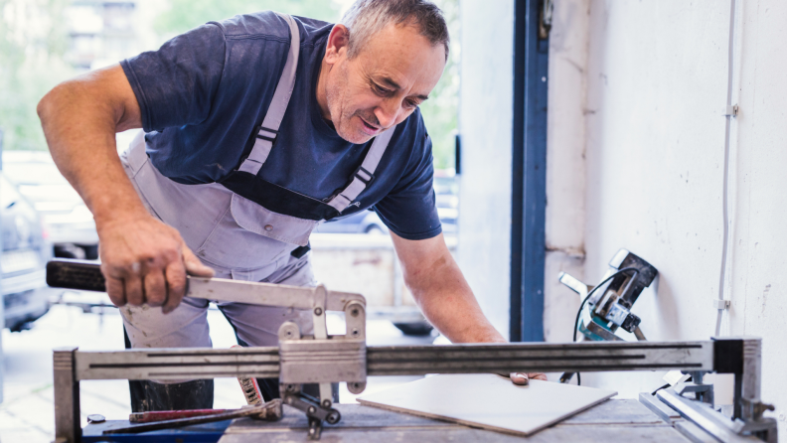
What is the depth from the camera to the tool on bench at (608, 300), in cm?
144.2
